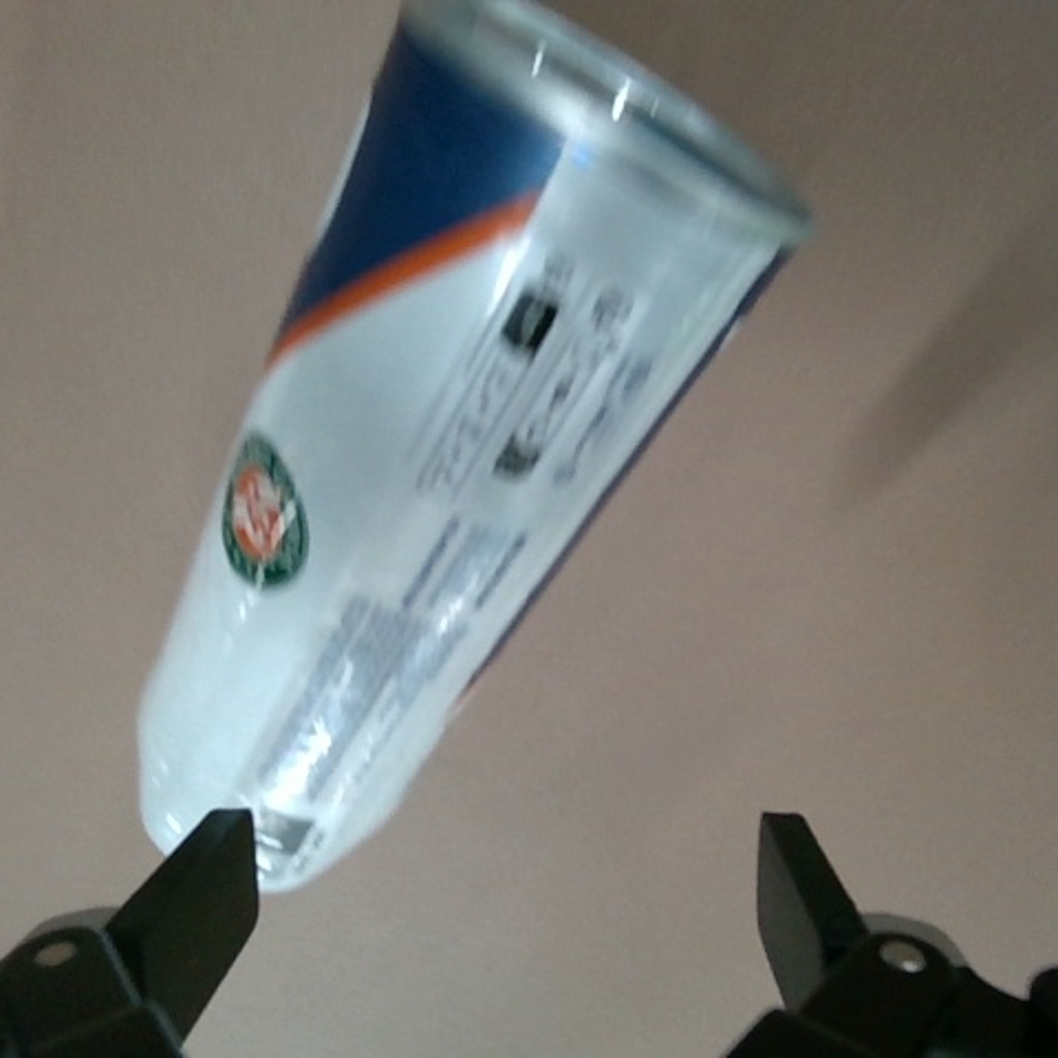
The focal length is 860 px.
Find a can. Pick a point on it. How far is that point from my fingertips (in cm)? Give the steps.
Where the fingertips would meet: pixel (506, 861), depth ≈ 16.4 cm
Can: pixel (545, 243), depth ≈ 11.6 cm
Ahead = object depth - fingertip depth = 11.6 - 16.4 = -4.8 cm
Right of the fingertips ≈ 0.8 cm
Down from the fingertips ≈ -10.2 cm
Straight-line distance = sqrt(ahead^2 + right^2 + down^2) = sqrt((-4.8)^2 + 0.8^2 + (-10.2)^2) = 11.3 cm
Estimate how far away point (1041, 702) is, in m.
0.245
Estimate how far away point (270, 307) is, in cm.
20.5
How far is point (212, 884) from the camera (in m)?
0.133
